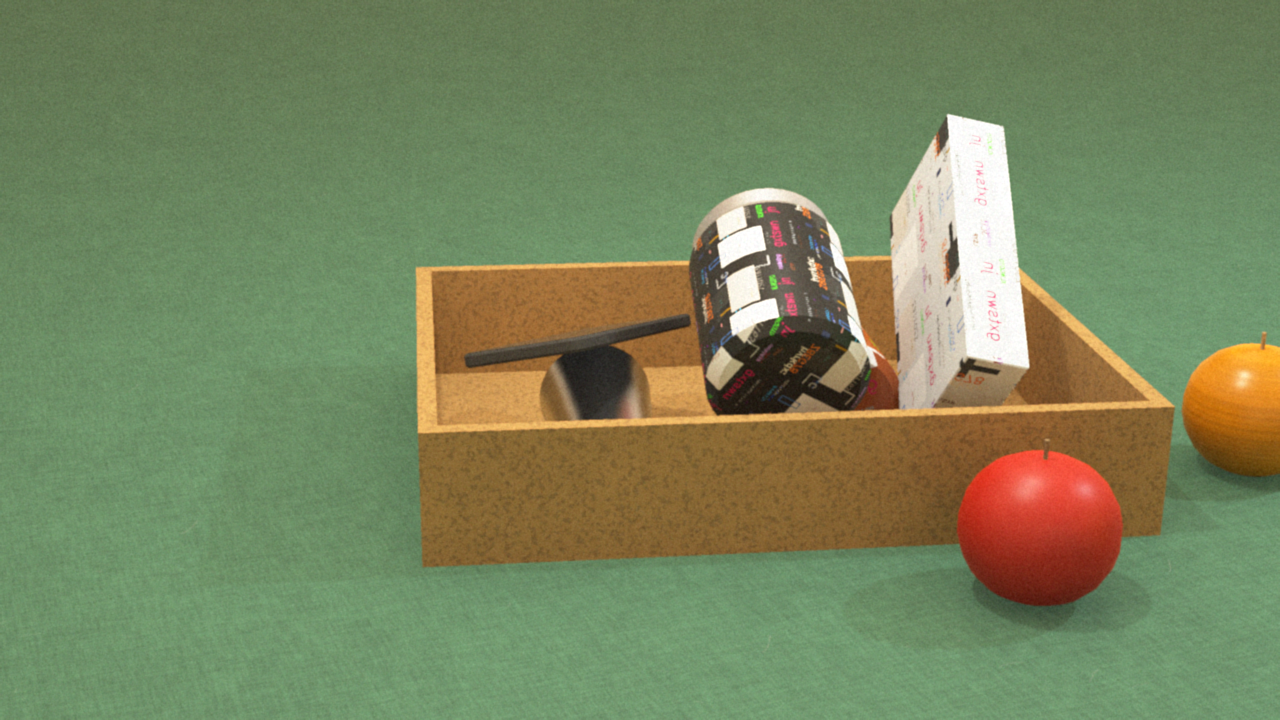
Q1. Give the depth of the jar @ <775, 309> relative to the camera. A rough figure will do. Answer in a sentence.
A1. The camera is 948 millimeters from the jar @ <775, 309>.

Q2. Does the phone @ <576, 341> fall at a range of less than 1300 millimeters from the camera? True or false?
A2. True

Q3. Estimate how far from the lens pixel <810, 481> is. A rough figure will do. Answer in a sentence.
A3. It's about 952 millimeters away.

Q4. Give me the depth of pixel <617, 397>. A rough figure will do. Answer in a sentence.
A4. Its depth is about 1006 millimeters.

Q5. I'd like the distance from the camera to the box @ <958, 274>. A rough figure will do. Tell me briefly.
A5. About 995 millimeters from the camera.

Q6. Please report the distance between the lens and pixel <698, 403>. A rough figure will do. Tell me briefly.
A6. Estimated at 1166 millimeters.

